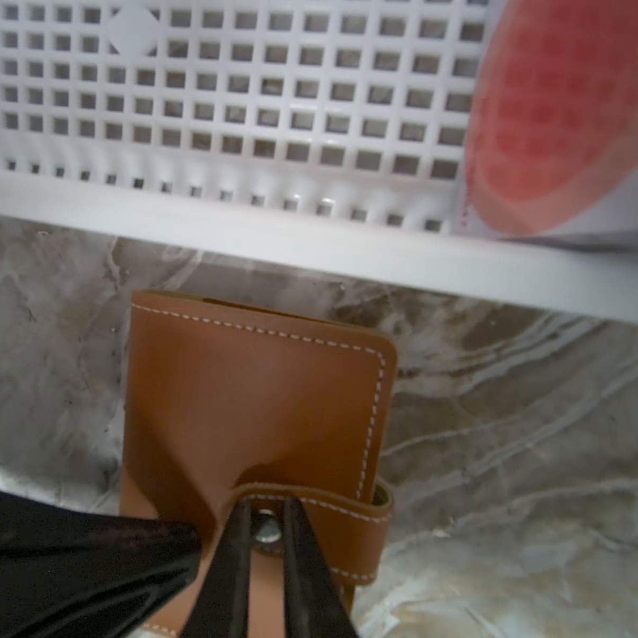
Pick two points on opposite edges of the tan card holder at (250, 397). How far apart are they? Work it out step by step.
True size ≈ 7.4 cm
Edge pixels: (123, 461), (376, 475)
Size in the image = √((376 − 123)² + (475 − 461)²) = 253 px
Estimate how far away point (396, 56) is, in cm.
9.1
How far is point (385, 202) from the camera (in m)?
0.096
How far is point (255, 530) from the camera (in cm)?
9.4
